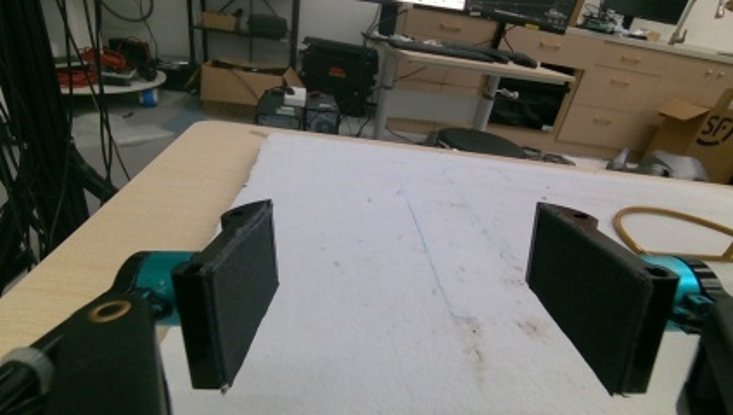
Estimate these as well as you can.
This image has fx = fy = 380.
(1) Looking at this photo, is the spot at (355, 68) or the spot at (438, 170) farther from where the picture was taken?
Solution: spot at (355, 68)
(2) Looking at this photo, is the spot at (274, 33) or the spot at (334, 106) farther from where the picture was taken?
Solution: spot at (274, 33)
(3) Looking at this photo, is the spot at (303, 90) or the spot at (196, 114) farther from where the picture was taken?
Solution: spot at (196, 114)
